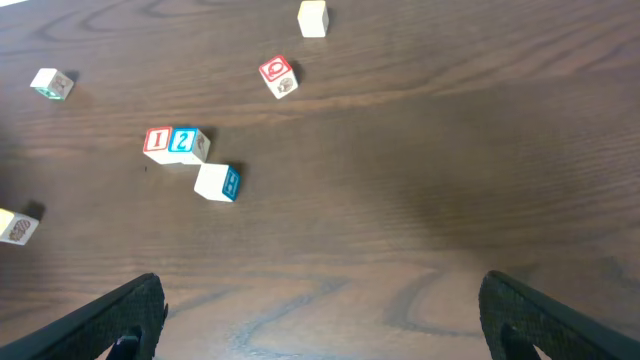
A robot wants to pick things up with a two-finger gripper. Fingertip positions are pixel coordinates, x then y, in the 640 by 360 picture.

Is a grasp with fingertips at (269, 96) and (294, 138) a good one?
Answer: No

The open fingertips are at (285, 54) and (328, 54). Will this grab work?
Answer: No

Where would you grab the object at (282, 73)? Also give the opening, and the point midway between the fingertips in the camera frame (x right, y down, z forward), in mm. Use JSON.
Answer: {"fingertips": [[261, 93], [300, 71]], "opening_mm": 53, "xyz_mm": [-42, -113, 380]}

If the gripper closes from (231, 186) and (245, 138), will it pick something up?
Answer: No

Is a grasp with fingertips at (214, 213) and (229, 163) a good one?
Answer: Yes

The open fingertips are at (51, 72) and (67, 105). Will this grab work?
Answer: Yes

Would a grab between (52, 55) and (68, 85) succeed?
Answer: No

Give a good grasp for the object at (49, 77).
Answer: [[42, 108], [76, 69]]

